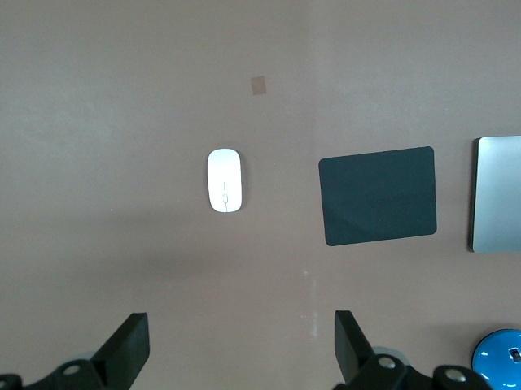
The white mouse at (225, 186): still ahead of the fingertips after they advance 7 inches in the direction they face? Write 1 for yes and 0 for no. 1
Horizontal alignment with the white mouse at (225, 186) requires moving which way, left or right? I'd say left.
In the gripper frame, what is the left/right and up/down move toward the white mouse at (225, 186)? The gripper should go 2.3 inches to the left and 1.9 inches up.
